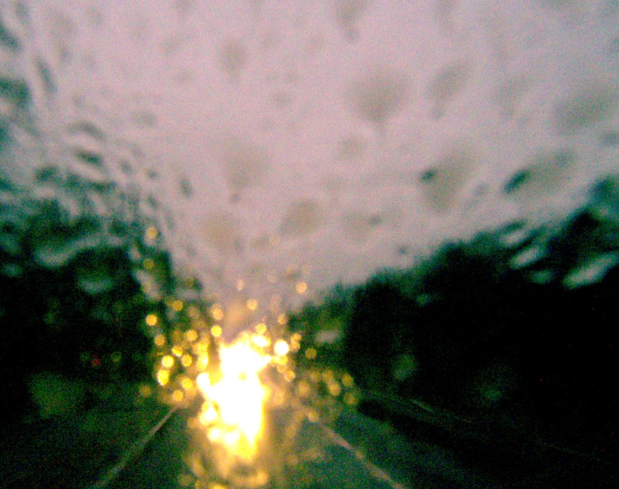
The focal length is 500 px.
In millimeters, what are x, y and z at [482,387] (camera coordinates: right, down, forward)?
(7313, 6254, 22157)

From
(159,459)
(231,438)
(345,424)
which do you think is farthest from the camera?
(345,424)

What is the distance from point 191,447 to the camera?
8113mm

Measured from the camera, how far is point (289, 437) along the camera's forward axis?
9061mm

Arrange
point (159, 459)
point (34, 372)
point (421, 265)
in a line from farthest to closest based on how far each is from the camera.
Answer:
point (421, 265) > point (34, 372) > point (159, 459)

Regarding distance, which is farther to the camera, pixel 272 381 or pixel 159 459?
pixel 272 381

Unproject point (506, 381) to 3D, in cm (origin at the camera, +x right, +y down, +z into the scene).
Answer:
(707, 511, 1900)

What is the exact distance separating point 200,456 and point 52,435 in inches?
193

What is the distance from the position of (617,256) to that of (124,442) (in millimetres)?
23142

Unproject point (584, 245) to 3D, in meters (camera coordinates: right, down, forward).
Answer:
(12.14, 0.37, 25.41)

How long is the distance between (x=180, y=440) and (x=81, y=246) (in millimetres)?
33042

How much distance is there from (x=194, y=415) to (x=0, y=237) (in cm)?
1435

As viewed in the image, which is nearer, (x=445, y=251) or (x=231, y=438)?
(x=231, y=438)

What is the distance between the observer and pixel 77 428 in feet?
35.9

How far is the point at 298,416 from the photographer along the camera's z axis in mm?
11840

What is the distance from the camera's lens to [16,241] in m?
19.5

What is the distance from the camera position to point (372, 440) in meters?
8.84

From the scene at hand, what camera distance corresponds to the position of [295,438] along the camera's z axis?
8.91 meters

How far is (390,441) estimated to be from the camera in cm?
880

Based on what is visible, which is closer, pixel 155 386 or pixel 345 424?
pixel 345 424

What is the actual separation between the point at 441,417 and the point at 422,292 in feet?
108

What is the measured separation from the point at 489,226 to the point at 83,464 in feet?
115

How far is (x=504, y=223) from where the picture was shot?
127 feet
